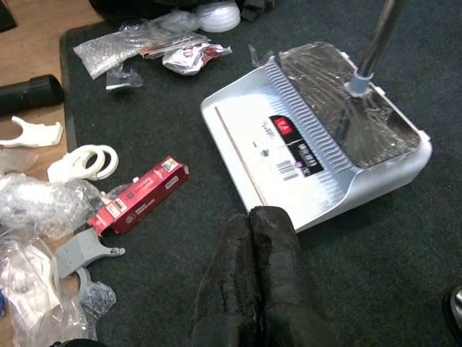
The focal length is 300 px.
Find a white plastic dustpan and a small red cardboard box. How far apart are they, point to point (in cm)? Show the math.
White plastic dustpan: at (289, 155), depth ~ 38.8 cm
Small red cardboard box: at (138, 196), depth ~ 38.1 cm
Gap in the image plane ~ 20.4 cm
Depth gap = 38.8 - 38.1 = 0.7 cm
Total distance = sqrt(gap in the image plane**2 + depth gap**2) = sqrt(20.4**2 + 0.7**2) = 20.4 cm
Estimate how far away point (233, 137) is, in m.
0.423
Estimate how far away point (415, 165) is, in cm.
34.0
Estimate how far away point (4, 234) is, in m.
0.374
